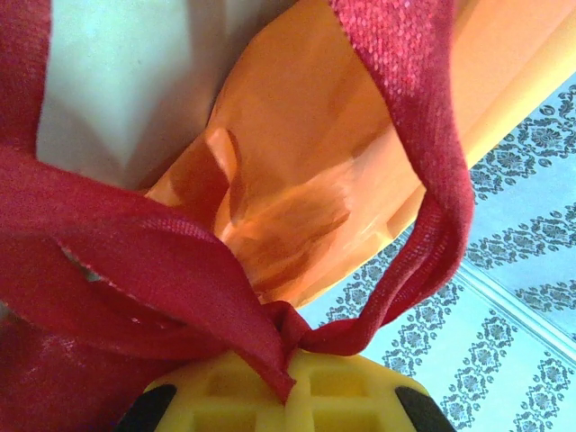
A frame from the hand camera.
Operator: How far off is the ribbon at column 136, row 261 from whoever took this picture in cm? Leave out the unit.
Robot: 4.9
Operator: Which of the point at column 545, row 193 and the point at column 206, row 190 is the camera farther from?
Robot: point at column 545, row 193
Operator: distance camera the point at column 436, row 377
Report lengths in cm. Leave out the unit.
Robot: 67.5
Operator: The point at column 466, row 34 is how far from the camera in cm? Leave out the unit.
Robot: 6.3
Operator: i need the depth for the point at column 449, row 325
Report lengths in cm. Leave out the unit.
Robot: 70.8
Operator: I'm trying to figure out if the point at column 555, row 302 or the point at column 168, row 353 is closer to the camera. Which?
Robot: point at column 168, row 353
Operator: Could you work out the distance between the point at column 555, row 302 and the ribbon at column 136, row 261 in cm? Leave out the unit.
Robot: 81.1
